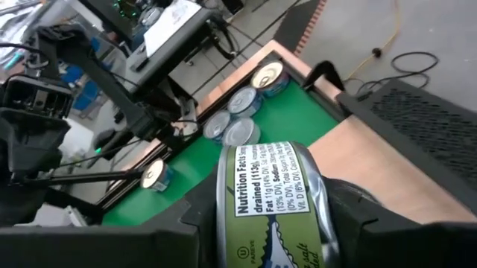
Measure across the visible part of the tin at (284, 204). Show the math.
Physical size ≈ 3.6 cm
Endpoints: (217, 204), (327, 204)
Apparent size = 327 - 217 = 110 px
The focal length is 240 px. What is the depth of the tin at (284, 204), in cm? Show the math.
Distance from the camera = focal length * physical size / apparent size = 240 * 3.6 / 110 = 7.9 cm
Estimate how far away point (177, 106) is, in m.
0.969
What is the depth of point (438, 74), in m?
1.155
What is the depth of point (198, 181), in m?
0.573
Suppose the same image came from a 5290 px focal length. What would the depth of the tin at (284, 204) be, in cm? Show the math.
Distance from the camera = focal length * physical size / apparent size = 5290 * 3.6 / 110 = 173.1 cm
